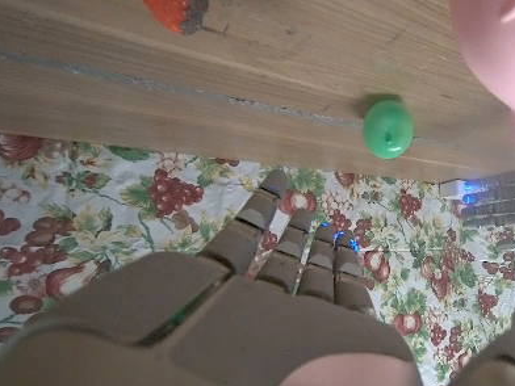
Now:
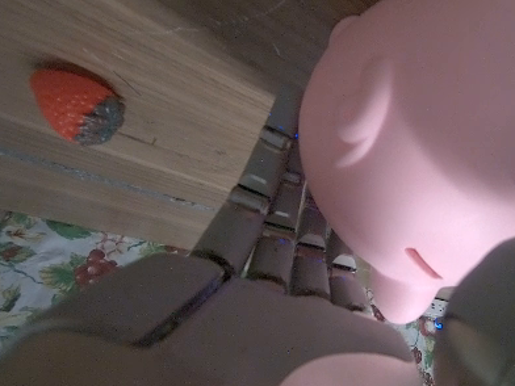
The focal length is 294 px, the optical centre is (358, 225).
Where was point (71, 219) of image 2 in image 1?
[131, 142]
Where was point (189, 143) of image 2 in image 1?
[261, 25]
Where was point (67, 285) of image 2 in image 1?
[146, 203]
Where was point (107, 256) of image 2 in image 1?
[169, 174]
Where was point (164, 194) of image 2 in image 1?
[225, 96]
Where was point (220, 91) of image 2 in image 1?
out of view
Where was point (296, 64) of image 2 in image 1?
out of view
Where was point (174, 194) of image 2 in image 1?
[234, 94]
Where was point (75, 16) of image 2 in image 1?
out of view
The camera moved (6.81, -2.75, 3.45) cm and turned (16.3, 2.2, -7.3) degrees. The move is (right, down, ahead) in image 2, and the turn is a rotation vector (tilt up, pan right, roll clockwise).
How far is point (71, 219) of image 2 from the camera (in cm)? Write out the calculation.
Same point in image 1: (131, 142)
Lens distortion: small, but non-square pixels can throw off triangulation
Depth by eye ≈ 47.8 cm
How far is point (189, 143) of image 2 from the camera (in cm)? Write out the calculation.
Same point in image 1: (261, 25)
Lens distortion: small, but non-square pixels can throw off triangulation
Depth by eye ≈ 25.7 cm
